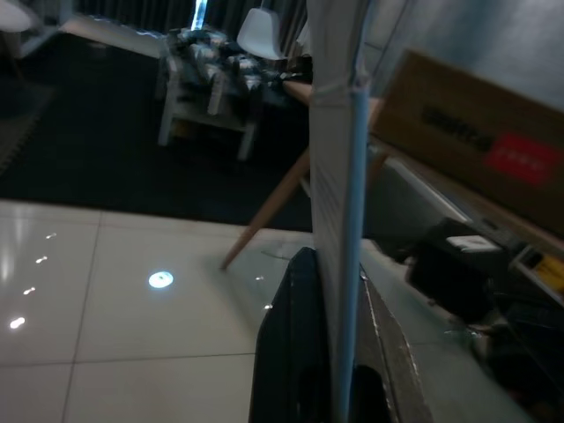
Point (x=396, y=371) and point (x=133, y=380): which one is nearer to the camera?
point (x=396, y=371)
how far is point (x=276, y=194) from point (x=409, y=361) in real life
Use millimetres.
1045 mm
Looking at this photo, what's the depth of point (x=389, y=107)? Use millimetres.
782 mm
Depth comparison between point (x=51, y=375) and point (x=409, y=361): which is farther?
point (x=51, y=375)
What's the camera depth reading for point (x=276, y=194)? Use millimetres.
1110 mm
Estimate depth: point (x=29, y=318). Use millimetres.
846 mm
